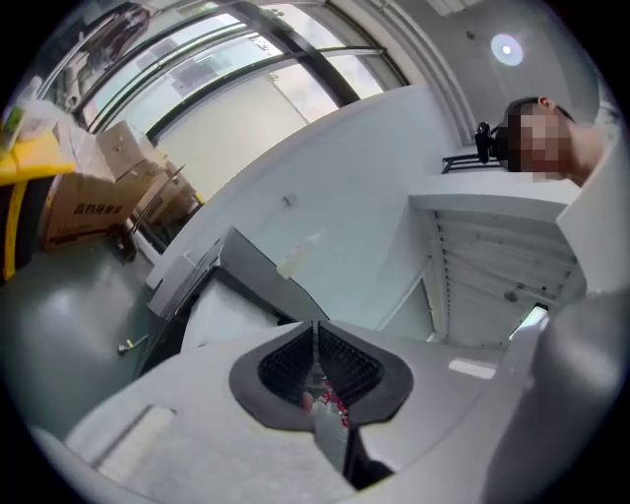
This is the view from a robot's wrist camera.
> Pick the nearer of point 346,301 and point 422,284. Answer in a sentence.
Point 346,301 is closer.
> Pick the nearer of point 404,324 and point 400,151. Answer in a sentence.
Point 400,151 is closer.
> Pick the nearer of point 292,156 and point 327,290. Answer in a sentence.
Point 292,156 is closer.
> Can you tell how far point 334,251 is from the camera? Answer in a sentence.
Point 334,251 sits about 1.25 metres away.
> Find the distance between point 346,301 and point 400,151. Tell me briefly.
About 1.73 metres.
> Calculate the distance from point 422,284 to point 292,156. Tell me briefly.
Roughly 2.76 metres.
